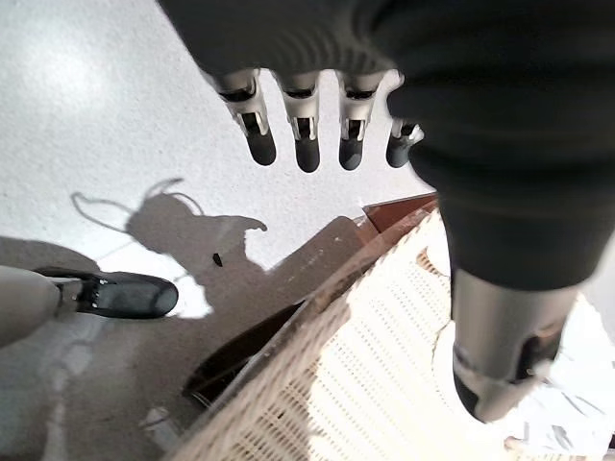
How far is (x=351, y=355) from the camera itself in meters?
0.249

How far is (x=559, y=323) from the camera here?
0.213 ft

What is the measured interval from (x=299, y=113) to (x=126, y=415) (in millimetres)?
514

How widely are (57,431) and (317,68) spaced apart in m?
0.574

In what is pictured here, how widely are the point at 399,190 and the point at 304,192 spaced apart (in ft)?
0.815

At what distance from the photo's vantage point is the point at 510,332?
0.068 m

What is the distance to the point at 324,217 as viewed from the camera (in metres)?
0.623

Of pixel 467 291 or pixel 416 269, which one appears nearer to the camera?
pixel 467 291

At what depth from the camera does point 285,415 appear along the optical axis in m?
0.222

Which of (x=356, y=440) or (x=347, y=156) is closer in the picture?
(x=347, y=156)

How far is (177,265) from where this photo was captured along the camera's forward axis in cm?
50.3

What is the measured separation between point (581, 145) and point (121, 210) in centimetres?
55.3

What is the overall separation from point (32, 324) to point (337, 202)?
505 millimetres

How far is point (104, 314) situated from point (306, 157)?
415mm

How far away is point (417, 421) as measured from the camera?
0.275m

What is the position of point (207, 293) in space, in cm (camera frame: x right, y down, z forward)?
(-18.5, 8.1, 51.8)

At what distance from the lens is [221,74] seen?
0.092 meters

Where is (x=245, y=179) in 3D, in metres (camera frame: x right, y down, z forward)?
(-0.129, -0.125, 0.559)

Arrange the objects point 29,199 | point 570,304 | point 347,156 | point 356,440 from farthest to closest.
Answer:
1. point 29,199
2. point 356,440
3. point 347,156
4. point 570,304

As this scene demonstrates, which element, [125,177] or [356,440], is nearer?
[356,440]

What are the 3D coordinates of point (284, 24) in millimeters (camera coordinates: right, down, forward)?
(-7, -49, 66)

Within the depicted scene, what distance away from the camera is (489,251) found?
61 mm

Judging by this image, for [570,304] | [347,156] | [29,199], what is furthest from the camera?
[29,199]
